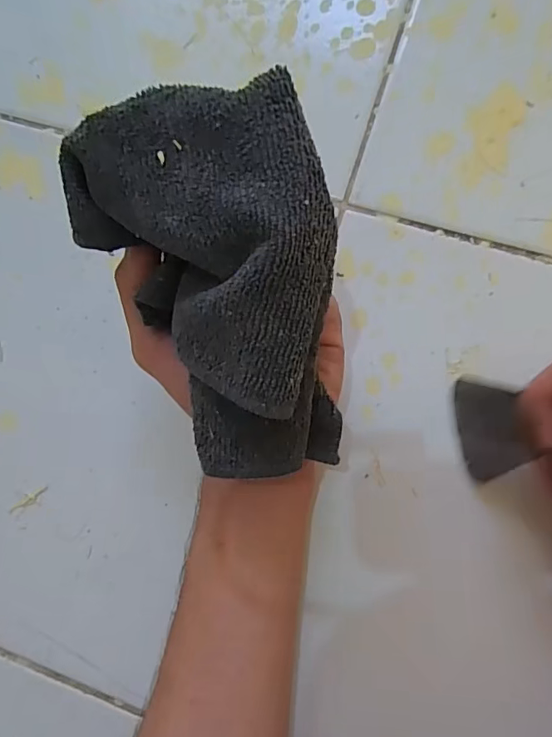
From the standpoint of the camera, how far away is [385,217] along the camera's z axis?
10.96 inches

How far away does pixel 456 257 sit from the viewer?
0.273 meters

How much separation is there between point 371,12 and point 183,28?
11.4 cm

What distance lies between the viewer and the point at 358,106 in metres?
0.286

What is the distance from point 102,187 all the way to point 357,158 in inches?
6.43

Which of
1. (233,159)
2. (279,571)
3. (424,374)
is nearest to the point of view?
(233,159)

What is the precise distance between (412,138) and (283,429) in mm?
192

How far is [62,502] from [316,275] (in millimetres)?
211

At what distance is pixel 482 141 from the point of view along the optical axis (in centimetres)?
27.6

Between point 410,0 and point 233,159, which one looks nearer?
point 233,159

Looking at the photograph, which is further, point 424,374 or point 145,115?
point 424,374

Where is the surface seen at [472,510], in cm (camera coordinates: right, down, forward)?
(10.2, 7.3, 25.7)

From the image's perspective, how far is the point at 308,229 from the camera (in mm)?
157

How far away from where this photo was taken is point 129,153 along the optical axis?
0.165m

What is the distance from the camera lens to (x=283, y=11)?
0.296 meters

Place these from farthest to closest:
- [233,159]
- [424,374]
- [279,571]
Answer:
[424,374]
[279,571]
[233,159]

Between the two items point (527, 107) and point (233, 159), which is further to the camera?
point (527, 107)

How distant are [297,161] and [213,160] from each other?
0.089 feet

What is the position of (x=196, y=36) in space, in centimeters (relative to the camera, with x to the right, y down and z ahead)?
(-4.9, -20.4, 30.5)

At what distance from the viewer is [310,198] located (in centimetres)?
15.7

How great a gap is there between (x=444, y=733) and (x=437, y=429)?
157mm

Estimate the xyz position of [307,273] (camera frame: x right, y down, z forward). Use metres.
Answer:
(0.010, -0.031, 0.161)

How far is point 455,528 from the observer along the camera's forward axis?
25.9cm
